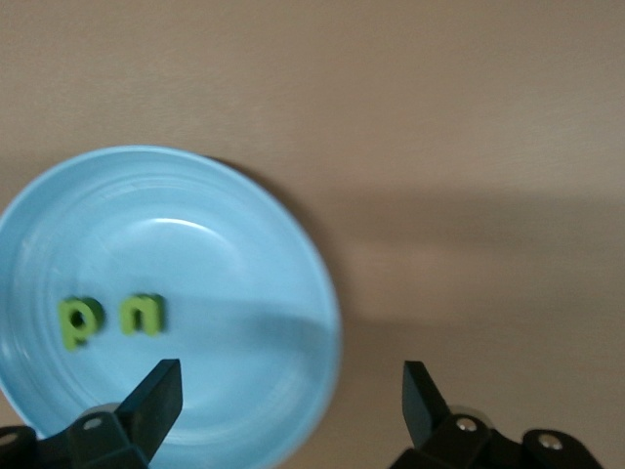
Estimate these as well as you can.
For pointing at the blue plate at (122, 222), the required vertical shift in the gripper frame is up.
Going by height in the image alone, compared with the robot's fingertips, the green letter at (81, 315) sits higher.
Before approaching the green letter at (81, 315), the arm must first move 13 centimetres left and 1 centimetre up.
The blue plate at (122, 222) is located 13 centimetres from the end effector's fingertips.
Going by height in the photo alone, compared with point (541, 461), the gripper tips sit higher.
